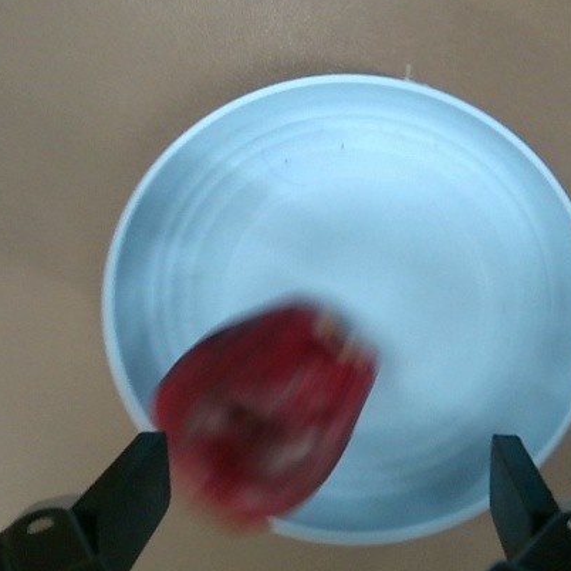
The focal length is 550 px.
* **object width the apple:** 3.0 in.
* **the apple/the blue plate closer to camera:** The apple.
